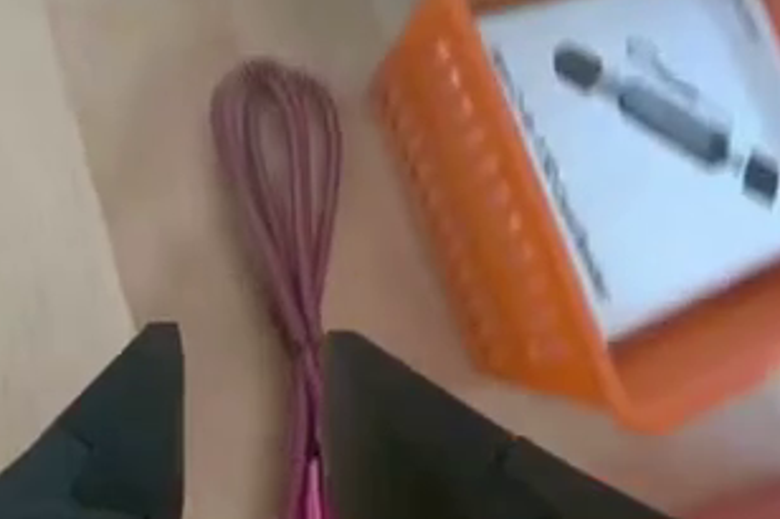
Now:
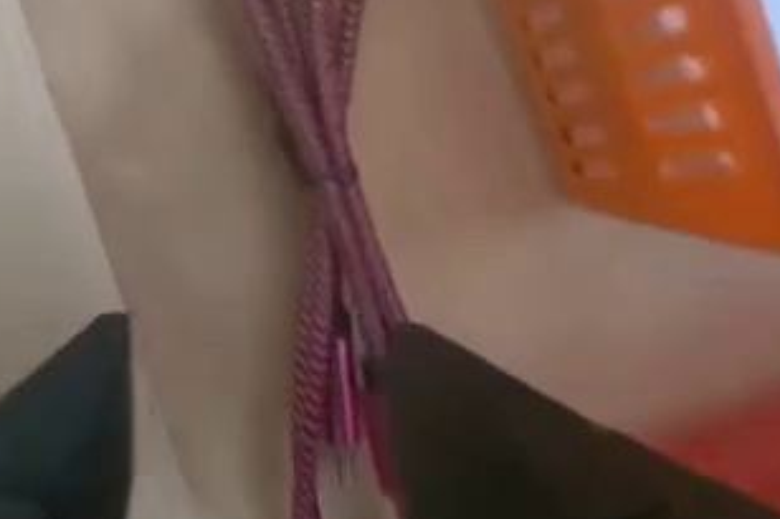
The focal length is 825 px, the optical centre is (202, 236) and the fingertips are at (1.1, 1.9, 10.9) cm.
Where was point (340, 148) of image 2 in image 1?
[315, 327]
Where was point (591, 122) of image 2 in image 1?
[489, 319]
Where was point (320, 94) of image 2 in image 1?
[302, 287]
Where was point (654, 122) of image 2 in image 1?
[523, 321]
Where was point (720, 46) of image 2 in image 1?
[551, 269]
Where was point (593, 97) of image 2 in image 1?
[488, 302]
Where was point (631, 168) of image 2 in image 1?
[514, 351]
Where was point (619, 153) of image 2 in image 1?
[507, 341]
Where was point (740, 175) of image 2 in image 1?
[570, 354]
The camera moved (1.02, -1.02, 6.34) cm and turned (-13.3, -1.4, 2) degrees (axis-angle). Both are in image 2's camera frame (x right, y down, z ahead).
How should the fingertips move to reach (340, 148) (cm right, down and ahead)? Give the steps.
Match in image 1: (315, 327)
Lens distortion: small, but the shift is too small to rely on once the turn is undone
Estimated depth ≈ 13.9 cm
Right of the camera = (x - centre x) × depth / focal length = (340 - 202) × 13.9 / 825 = 2.3 cm
Down from the camera = (y - centre y) × depth / focal length = (148 - 236) × 13.9 / 825 = -1.5 cm
Offset = (right, down, depth) - fingertips = (2.3, -1.5, 13.9) - (1.1, 1.9, 10.9) = (1.2, -3.4, 3.0) cm
Would the fingertips close on that exact spot? no
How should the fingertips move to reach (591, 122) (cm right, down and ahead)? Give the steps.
Match in image 1: (489, 319)
Lens distortion: small
With the camera's turn undone = (489, 319) rotated by (13.3, 1.4, -2) degrees = (513, 116)
Parallax in x = 513 - 591 = -78 px
Pixels from centre = 513 - 202 = 311 px
Depth = (focal length × move right - pixels from centre × move ahead) / parallax = (825 × 1.02 - 311 × 6.34) / (-78) = (841.5 - 1971.74) / (-78) = -1130.24 / (-78) = 14.5 cm
Right of the camera = (x - centre x) × depth / focal length = (591 - 202) × 14.5 / 825 = 6.8 cm
Down from the camera = (y - centre y) × depth / focal length = (122 - 236) × 14.5 / 825 = -2.0 cm
Offset = (right, down, depth) - fingertips = (6.8, -2.0, 14.5) - (1.1, 1.9, 10.9) = (5.7, -3.9, 3.6) cm
Would the fingertips close on that exact spot? no
